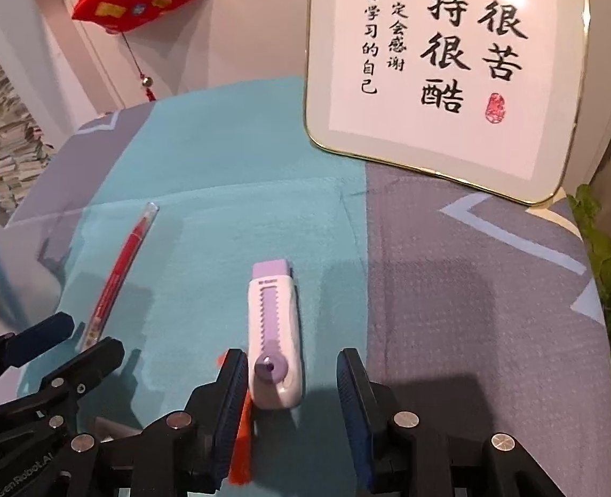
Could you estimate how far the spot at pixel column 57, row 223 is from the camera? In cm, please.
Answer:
26.2
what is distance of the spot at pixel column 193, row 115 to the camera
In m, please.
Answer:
0.322
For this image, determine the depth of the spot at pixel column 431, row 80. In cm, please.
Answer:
18.3
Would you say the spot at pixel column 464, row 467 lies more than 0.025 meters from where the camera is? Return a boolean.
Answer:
true
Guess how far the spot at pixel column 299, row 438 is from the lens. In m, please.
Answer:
0.134
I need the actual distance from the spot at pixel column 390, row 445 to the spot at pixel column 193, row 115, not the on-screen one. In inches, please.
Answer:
13.7
